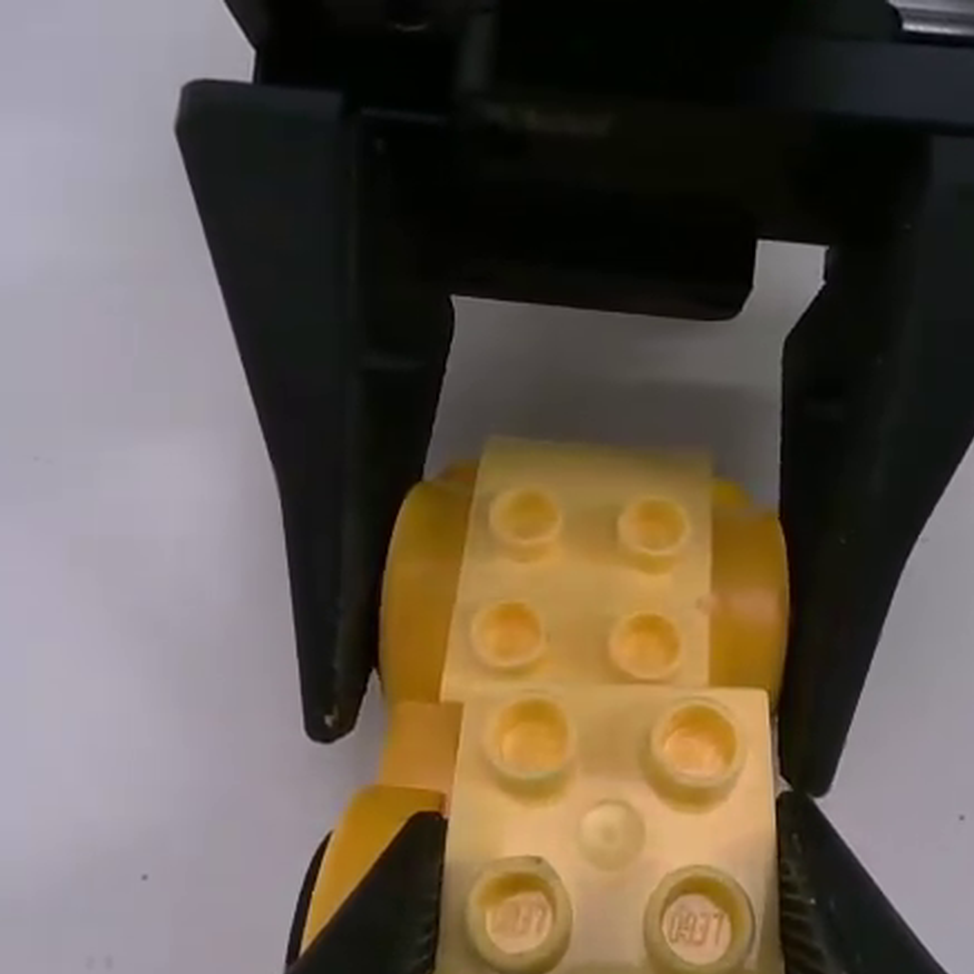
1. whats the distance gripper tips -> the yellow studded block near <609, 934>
About 15 mm straight-line.
